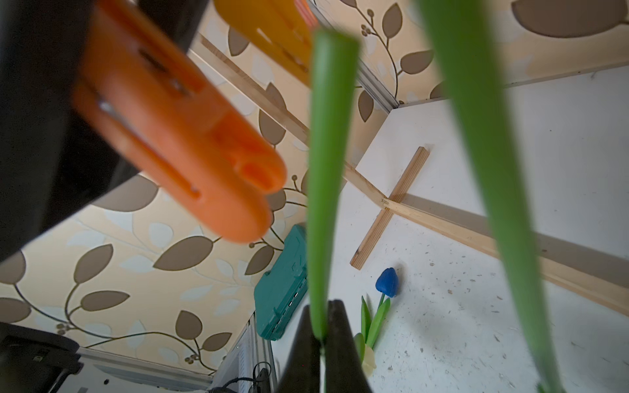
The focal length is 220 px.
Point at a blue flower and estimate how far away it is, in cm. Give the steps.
Position in the image: (387, 281)
Endpoints: (383, 293), (395, 272)
Span in pixels = sqrt((395 - 383)**2 + (293 - 272)**2) = 24 px
Real span ~ 3.7 cm
Distance = focal length * real span / span in pixels = 220 * 3.7 / 24 = 33.9 cm
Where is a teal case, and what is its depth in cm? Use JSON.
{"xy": [280, 290], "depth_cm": 56.4}
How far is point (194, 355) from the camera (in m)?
0.696
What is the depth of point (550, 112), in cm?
30.7
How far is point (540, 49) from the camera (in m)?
0.318
